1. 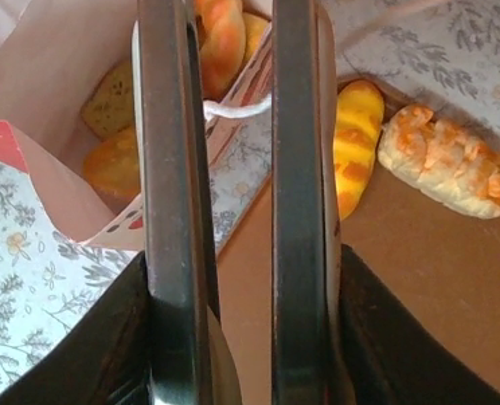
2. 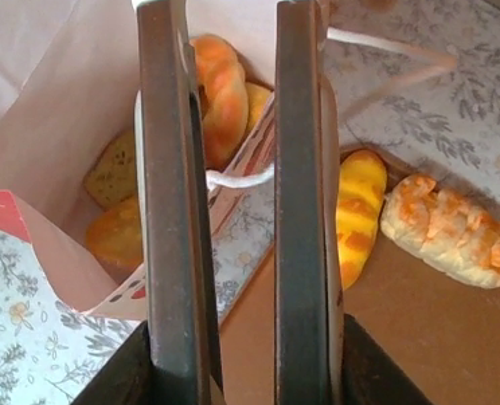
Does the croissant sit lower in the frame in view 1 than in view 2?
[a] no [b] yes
a

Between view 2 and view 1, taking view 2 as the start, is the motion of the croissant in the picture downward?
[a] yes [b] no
b

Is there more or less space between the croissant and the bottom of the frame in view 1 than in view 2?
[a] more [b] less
a

